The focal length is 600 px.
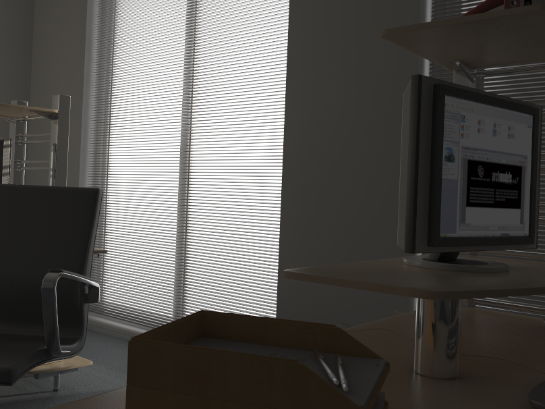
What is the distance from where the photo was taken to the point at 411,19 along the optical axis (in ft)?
9.53

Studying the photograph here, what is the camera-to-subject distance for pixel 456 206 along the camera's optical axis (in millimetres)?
1328

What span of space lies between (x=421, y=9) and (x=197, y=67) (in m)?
1.62

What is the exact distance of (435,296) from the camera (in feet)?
3.39

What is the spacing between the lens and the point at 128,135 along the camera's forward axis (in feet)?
14.9

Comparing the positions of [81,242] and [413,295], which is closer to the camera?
[413,295]

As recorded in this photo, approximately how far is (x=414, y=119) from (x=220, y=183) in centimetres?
276

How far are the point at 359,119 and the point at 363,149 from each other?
16 centimetres

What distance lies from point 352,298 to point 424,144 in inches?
75.6

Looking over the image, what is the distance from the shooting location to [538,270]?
1447mm

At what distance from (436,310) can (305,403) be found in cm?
44

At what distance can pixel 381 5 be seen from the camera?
3009 mm

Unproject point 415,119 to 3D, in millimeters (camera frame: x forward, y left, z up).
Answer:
(1256, -298, 179)

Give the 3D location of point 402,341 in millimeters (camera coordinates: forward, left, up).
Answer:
(1335, -286, -302)

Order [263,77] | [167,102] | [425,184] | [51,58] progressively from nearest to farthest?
[425,184]
[263,77]
[167,102]
[51,58]

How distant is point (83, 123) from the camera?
4.64 metres

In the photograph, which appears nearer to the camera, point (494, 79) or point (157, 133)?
point (494, 79)

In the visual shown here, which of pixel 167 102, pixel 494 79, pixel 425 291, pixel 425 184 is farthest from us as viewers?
pixel 167 102

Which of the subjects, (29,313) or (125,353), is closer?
(29,313)

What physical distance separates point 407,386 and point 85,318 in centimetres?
149

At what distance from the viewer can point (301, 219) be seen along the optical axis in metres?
3.30

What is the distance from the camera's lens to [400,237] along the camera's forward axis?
129cm

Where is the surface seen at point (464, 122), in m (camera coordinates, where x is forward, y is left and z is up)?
(1.34, -0.43, 0.18)
